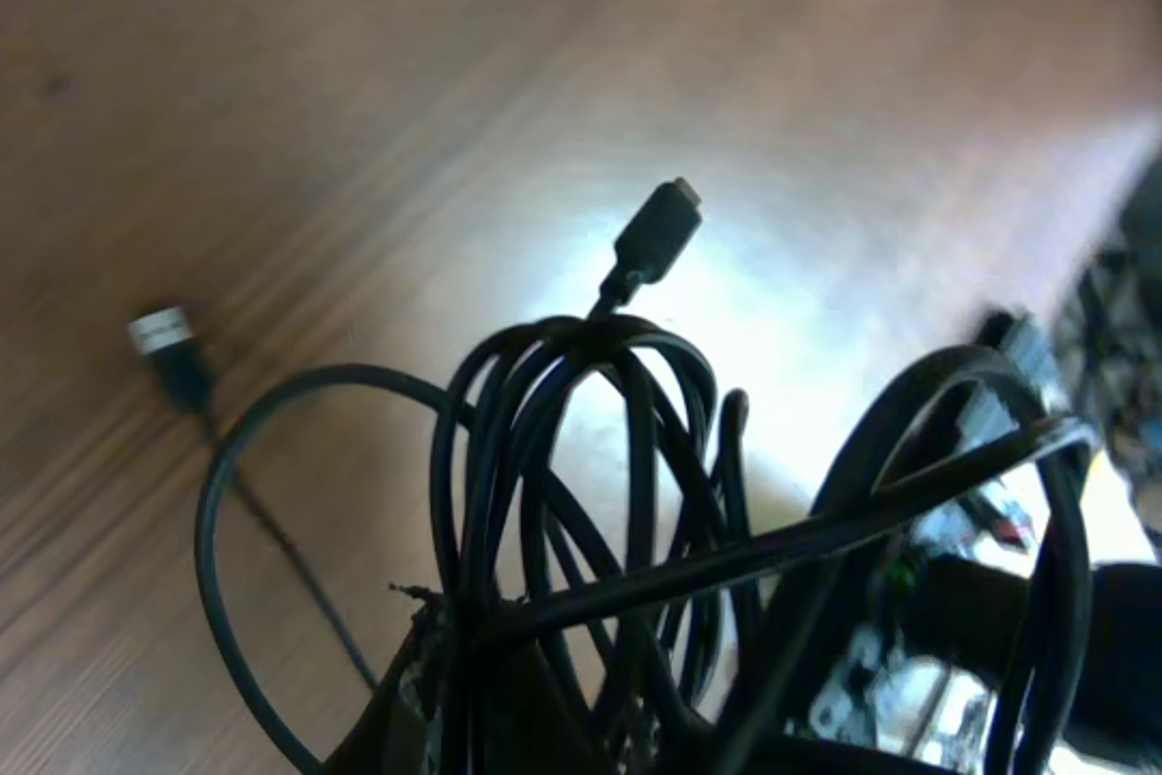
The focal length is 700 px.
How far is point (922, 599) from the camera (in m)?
0.374
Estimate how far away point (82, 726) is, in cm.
22.4
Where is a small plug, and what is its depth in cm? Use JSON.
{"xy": [162, 332], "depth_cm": 22.1}
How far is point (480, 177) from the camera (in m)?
0.268
